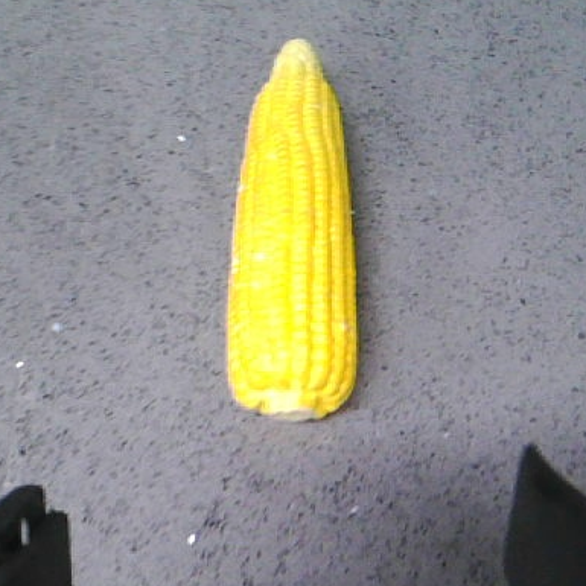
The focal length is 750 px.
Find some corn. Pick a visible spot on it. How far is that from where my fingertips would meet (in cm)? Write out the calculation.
Where the fingertips would meet: at (288, 535), depth ≈ 11.7 cm
Corn: at (293, 338), depth ≈ 27.5 cm
Forward = object depth − fingertip depth = 27.5 − 11.7 = 15.8 cm
Right of the fingertips ≈ 0.6 cm
Down from the fingertips ≈ -2.9 cm
Distance = √(forward² + right² + down²) = √(15.8² + 0.6² + (-2.9)²) = 16.1 cm
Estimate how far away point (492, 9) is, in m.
0.400
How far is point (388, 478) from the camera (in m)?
0.297
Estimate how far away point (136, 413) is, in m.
0.312
